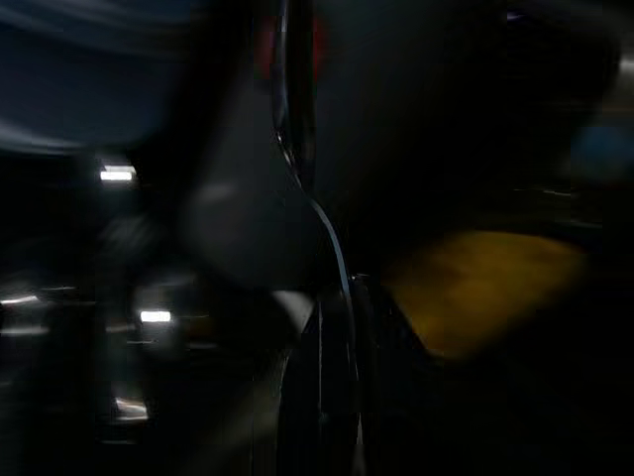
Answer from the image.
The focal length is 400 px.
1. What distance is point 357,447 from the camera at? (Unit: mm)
About 68mm.
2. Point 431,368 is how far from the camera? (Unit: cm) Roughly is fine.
Around 7cm.
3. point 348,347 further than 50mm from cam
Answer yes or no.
Yes
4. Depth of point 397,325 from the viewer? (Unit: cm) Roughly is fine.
It's about 8cm away.
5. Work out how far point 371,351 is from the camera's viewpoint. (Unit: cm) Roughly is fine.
Point 371,351 sits about 8cm away.
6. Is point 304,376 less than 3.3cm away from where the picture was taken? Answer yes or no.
No
